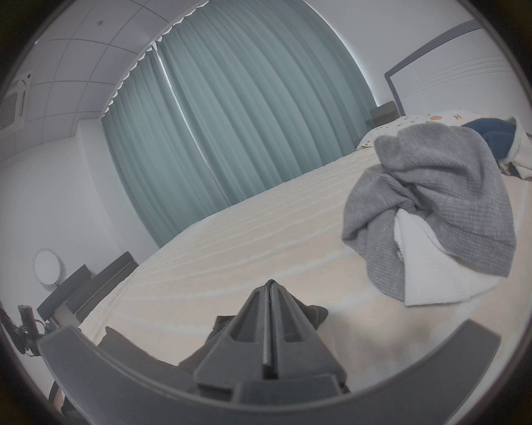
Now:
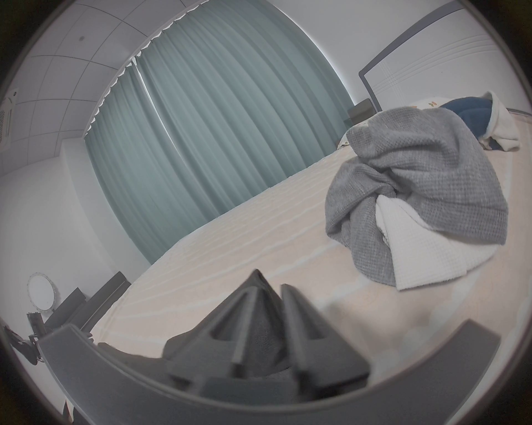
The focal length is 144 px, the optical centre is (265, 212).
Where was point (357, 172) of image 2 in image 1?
[380, 182]
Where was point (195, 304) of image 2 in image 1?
[204, 294]
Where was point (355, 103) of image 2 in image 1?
[378, 104]
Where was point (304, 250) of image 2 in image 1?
[318, 253]
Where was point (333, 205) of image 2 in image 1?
[353, 212]
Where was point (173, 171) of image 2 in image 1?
[189, 158]
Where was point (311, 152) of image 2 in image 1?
[328, 148]
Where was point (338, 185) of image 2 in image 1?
[359, 192]
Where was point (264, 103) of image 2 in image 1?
[285, 96]
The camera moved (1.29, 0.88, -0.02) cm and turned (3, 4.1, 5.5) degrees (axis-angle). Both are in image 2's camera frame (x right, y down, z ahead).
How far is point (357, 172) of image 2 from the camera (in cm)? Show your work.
In image 1: (380, 182)
Lens distortion: too large to triangulate
Depth ≈ 16.7 cm
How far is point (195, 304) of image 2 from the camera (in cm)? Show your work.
In image 1: (204, 294)
Lens distortion: too large to triangulate
Depth ≈ 22.1 cm
